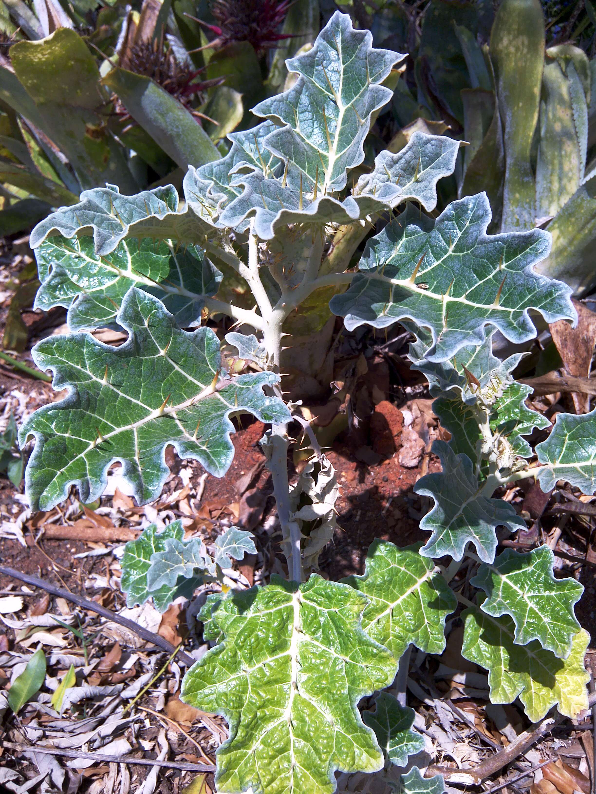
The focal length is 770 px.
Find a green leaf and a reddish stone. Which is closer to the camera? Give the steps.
Green leaf: pixel (136, 406), depth ≈ 47.8 cm
Reddish stone: pixel (386, 429), depth ≈ 73.6 cm
Compare the depths: 47.8 < 73.6
Closer: green leaf
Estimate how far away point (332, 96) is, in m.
0.55
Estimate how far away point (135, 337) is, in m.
0.48
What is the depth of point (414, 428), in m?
0.75
